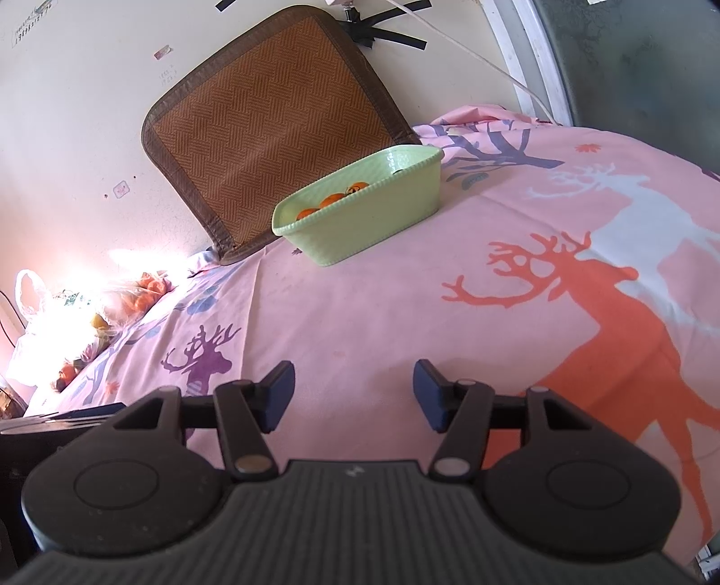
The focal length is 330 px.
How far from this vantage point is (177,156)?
1.599ft

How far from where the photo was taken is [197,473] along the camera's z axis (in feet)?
0.156

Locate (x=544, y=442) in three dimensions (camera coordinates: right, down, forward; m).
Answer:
(0.039, 0.031, 0.055)

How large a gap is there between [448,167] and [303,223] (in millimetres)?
228

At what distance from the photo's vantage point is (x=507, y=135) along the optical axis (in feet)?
1.268

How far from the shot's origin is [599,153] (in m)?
0.258

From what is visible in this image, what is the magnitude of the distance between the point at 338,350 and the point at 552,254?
5.89 inches

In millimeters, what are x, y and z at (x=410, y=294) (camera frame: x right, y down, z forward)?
(39, 4, 221)

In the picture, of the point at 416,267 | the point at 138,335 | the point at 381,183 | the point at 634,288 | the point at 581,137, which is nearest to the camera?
the point at 634,288

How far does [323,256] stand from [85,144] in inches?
21.92

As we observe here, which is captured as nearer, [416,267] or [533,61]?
[416,267]

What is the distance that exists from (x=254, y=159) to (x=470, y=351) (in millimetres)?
476

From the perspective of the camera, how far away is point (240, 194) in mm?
534

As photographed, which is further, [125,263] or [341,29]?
[125,263]

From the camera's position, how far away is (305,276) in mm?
314

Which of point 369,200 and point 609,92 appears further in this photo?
point 609,92

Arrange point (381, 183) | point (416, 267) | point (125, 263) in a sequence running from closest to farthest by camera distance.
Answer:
1. point (416, 267)
2. point (381, 183)
3. point (125, 263)

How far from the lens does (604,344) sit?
0.124 m

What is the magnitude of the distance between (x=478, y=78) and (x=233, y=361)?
60.7cm

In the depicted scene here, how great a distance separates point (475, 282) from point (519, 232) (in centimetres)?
6.0

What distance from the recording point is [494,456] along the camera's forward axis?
0.362 ft

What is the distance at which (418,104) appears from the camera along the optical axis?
516mm

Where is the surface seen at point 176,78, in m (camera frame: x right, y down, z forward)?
(-0.298, -0.357, 0.430)
